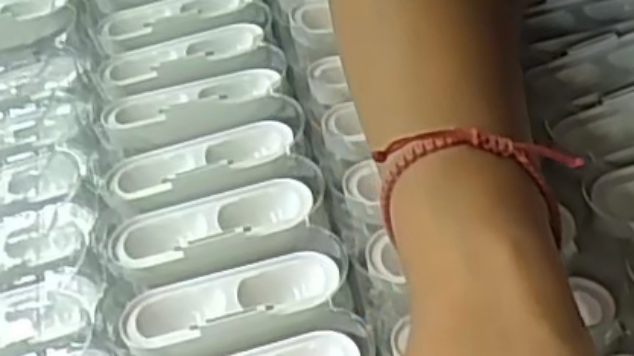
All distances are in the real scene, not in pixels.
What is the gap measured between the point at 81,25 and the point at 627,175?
0.23 m

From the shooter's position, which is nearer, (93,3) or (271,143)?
(271,143)

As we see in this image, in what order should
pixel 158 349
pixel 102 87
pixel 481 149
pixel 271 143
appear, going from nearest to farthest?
pixel 481 149
pixel 158 349
pixel 271 143
pixel 102 87

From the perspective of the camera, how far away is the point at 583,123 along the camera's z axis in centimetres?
30.7

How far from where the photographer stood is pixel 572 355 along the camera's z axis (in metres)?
0.16

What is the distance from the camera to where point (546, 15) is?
347mm

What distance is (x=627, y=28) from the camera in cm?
33.2

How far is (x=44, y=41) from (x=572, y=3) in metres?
0.23

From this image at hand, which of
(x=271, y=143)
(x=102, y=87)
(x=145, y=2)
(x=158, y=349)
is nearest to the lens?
(x=158, y=349)

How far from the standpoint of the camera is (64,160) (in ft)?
1.10

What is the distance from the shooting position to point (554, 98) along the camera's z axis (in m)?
0.32

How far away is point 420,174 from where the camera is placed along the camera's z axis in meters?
0.20

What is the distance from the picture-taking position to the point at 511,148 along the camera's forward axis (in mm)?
204

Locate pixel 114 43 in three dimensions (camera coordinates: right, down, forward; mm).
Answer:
(-83, -56, 373)

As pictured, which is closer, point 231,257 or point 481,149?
point 481,149

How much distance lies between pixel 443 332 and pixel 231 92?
0.19 m

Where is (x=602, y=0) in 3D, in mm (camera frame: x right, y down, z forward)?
(116, -72, 350)

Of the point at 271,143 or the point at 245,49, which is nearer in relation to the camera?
the point at 271,143

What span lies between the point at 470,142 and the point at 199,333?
4.18 inches

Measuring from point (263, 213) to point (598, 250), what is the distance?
11.4cm

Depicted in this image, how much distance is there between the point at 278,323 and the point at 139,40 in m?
0.16

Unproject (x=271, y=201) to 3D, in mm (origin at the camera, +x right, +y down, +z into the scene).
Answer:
(-15, 8, 299)

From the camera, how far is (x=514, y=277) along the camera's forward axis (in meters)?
0.17
